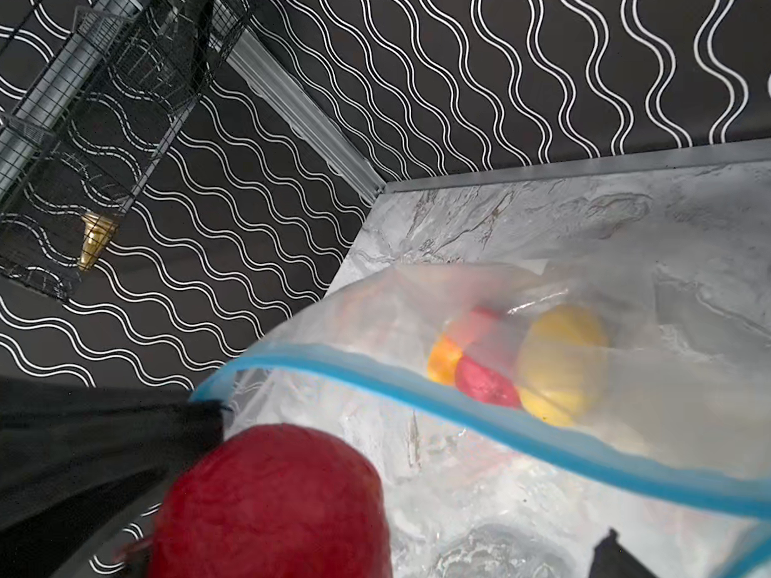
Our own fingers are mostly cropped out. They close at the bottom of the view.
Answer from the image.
the zip-top bag located at 714,351 left or right of hand = right
remaining stroke from fingertips to the zip-top bag located at 714,351 = 0.174 metres
